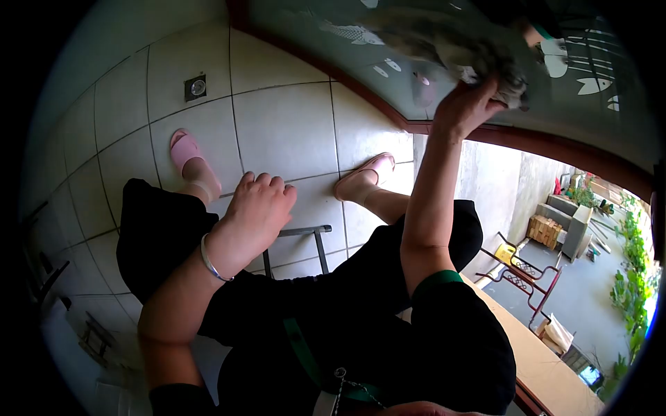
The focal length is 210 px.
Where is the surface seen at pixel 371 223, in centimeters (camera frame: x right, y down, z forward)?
(11.2, 3.9, 83.6)

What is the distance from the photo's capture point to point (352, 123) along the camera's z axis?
2.212ft

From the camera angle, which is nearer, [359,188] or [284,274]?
[359,188]

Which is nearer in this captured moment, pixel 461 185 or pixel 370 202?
pixel 370 202

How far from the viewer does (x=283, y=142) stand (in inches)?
24.26

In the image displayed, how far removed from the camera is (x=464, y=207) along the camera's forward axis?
1.427ft

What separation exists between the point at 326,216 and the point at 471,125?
59.3 cm

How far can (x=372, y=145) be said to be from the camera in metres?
0.724

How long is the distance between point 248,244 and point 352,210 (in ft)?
1.940

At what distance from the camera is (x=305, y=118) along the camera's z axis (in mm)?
613

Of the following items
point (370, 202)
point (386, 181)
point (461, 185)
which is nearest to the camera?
point (370, 202)

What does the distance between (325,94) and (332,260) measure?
628 millimetres

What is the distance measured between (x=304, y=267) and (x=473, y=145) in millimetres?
981

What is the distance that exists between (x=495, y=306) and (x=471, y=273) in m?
0.611

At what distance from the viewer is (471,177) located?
0.971 meters

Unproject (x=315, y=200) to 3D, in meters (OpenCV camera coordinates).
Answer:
(-0.096, -0.044, 0.736)

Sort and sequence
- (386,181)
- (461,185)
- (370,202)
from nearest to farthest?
(370,202) → (386,181) → (461,185)

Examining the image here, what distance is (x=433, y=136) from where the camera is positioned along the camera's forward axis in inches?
11.04

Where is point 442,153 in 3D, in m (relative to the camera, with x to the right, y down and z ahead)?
(0.144, -0.086, 0.275)

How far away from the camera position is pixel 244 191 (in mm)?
243

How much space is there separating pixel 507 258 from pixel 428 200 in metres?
1.524

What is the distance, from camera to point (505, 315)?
0.668m
